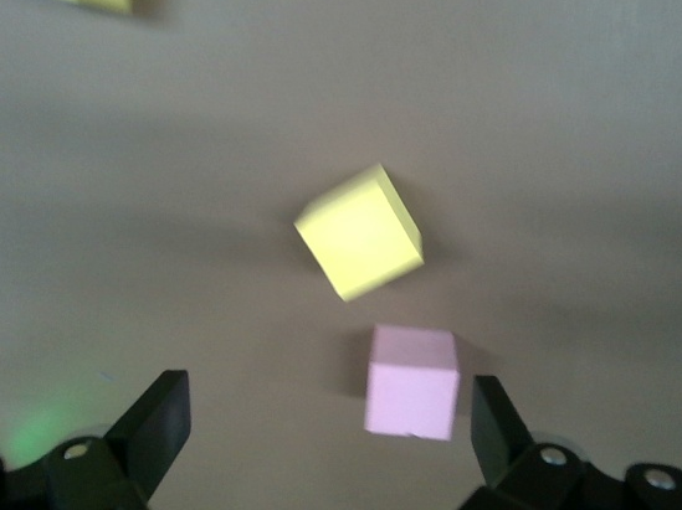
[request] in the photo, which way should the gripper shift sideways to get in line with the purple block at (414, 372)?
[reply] right
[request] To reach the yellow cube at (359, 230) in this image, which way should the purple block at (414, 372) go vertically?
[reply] up
